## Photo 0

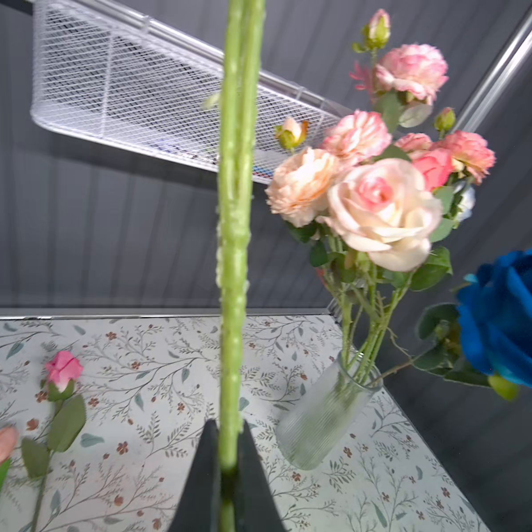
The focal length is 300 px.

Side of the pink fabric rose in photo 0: right.
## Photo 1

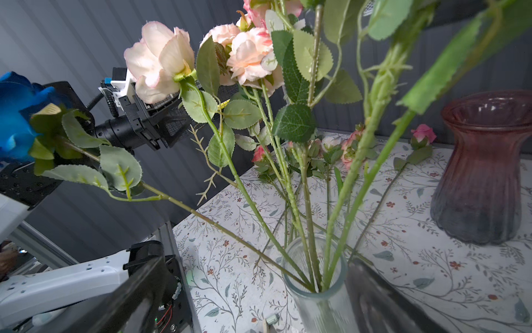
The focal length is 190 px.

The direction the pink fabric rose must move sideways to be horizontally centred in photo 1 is right.
